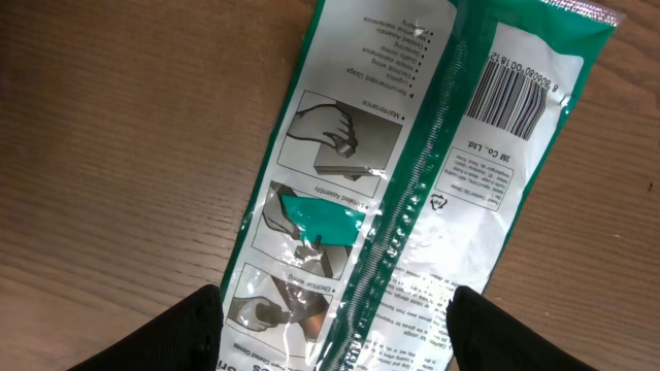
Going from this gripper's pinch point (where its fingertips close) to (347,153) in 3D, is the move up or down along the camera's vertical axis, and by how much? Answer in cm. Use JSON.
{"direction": "up", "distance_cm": 5.0}

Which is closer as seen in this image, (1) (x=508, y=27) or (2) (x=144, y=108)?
(1) (x=508, y=27)

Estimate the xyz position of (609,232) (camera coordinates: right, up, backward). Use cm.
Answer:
(15.5, -2.6, -18.6)

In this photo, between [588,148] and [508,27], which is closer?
[508,27]

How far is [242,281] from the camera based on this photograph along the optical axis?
0.179 meters

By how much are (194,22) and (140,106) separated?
5.2cm

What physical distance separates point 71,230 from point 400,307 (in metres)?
0.185

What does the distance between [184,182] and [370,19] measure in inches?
4.96

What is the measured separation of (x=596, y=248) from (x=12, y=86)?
1.073 feet

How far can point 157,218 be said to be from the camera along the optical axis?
0.601 feet

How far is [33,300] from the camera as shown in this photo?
0.190 m

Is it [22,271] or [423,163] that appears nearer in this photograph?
[423,163]

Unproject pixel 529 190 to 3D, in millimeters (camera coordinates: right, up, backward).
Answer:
(100, -2, -170)

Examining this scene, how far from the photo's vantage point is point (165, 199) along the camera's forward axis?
18.2 centimetres

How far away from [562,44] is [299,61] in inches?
4.94

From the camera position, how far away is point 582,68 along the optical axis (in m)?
0.159

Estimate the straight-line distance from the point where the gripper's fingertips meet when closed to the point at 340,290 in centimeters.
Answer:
8.4

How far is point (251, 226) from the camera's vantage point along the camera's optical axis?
17.5cm

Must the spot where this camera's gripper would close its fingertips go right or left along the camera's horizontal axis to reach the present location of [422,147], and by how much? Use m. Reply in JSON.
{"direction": "right", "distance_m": 0.044}

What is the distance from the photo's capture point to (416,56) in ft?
0.504

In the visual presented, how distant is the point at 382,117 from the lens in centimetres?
15.9

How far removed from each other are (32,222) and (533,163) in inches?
10.54

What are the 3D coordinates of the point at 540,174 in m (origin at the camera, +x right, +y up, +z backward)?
(0.113, 0.006, -0.181)

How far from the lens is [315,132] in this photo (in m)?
0.162

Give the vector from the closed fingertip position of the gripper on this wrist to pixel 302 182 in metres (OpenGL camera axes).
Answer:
(-0.014, 0.035, -0.071)
